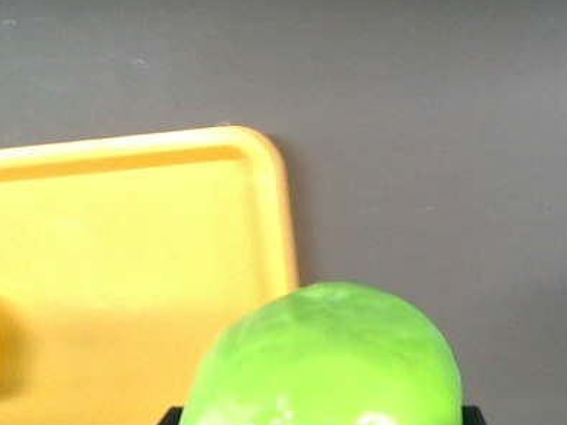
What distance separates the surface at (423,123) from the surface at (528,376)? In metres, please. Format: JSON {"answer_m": 0.225}
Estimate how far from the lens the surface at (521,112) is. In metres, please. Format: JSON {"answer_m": 0.417}
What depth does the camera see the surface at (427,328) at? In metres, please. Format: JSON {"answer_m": 0.146}
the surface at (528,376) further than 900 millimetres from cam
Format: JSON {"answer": false}
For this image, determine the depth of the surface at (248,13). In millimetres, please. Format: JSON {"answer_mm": 438}
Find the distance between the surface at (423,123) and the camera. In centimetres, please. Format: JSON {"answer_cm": 42.8}
